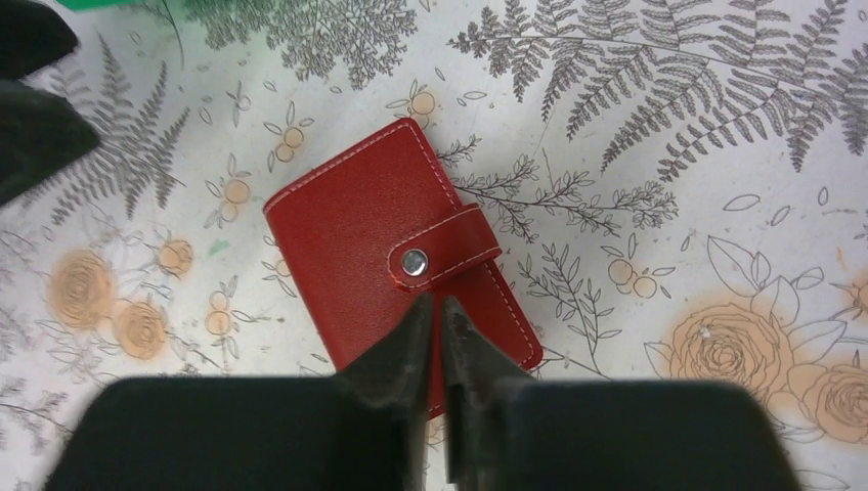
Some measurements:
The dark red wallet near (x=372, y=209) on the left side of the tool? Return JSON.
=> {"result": true}
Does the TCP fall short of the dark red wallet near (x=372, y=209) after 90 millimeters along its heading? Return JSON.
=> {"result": false}
